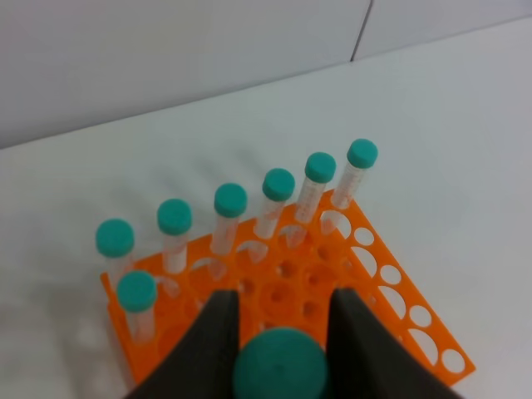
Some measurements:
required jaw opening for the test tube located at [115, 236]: 1.7 cm
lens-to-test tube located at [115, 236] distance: 29.3 cm
